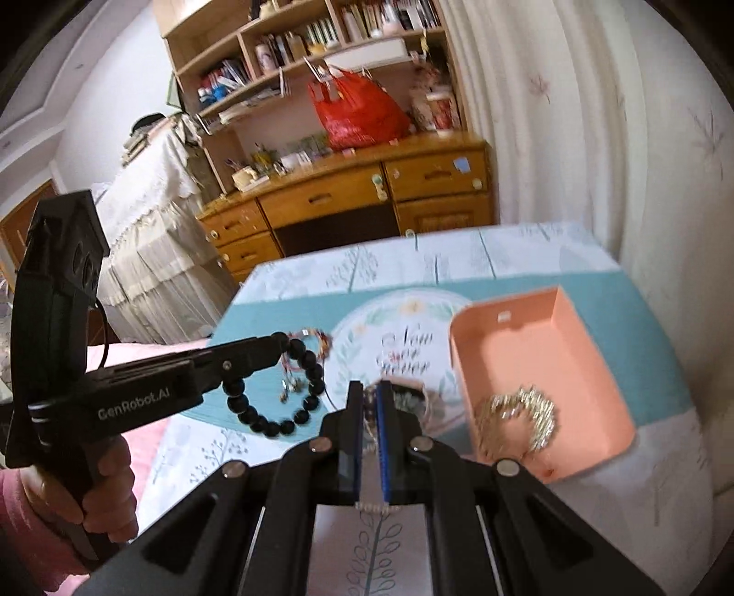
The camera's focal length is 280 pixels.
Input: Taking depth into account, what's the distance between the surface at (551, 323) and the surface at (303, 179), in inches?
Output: 35.1
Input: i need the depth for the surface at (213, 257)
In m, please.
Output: 1.212
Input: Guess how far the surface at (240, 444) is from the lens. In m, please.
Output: 0.265
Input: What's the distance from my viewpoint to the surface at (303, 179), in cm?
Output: 87.8
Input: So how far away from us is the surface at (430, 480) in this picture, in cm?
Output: 6.2
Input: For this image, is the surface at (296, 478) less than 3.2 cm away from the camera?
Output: no
